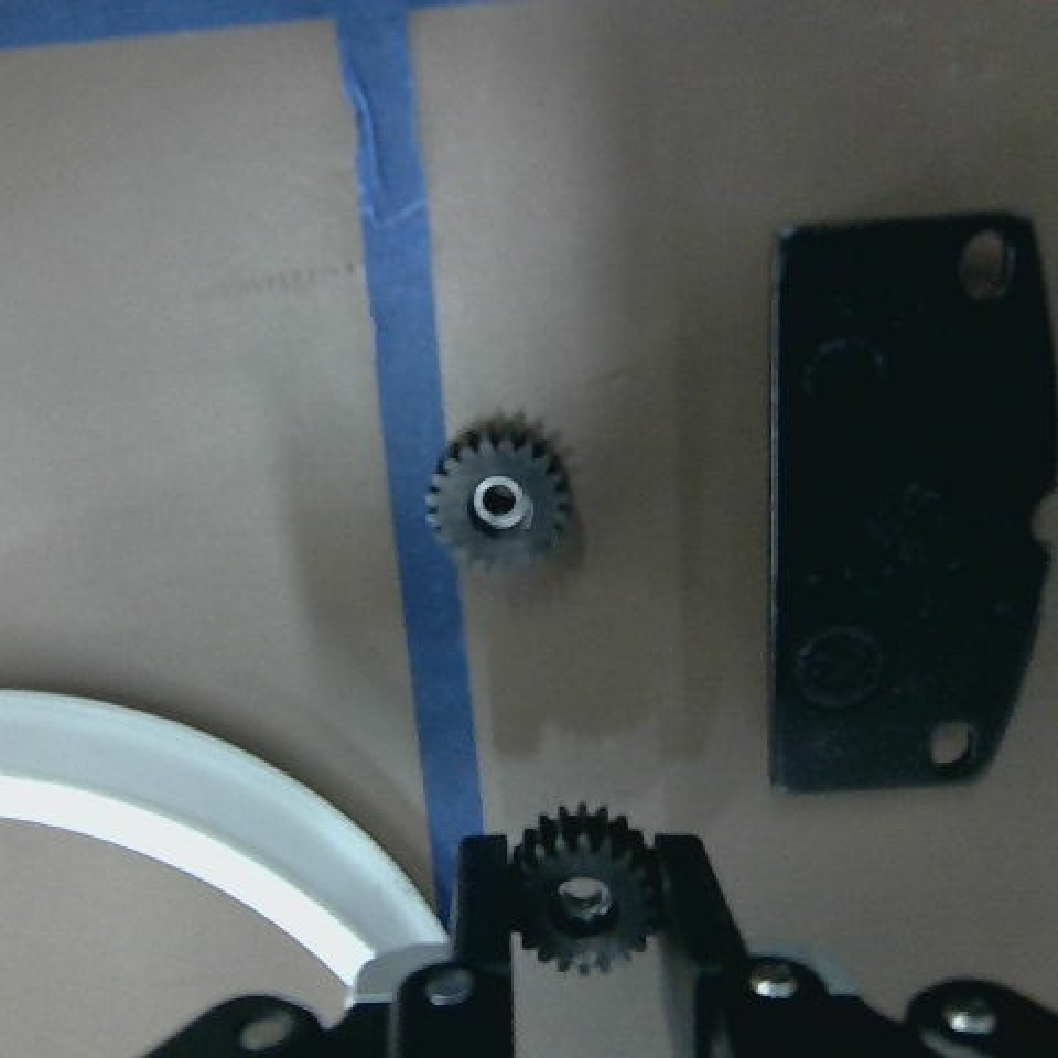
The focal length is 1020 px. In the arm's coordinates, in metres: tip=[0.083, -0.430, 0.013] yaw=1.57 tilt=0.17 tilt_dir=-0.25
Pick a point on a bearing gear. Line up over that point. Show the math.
Bearing gear: at (583, 911)
Spot straight below the gripper: (579, 899)
Gap right in the image ≈ 0.000 m
Gap up in the image ≈ 0.009 m
Image right, in the arm's axes = (cos(yaw), sin(yaw)) = (cos(1.57), sin(1.57)) = (0.001, 1.000)
Image up, in the arm's axes = (-sin(yaw), cos(yaw)) = (-1.000, 0.001)
Move = gap right × image right + gap up × image up = 0.000 × (0.001, 1.000) + 0.009 × (-1.000, 0.001) = (-0.009, 0.000) m
Goal = tip + move = (0.083, -0.430) + (-0.009, 0.000) = (0.074, -0.430) m
Length of the move = √((-0.009)² + 0.000²) = 0.009 m
Lined up before the move (within 0.02 m)? 0.009 < 0.02, so yes
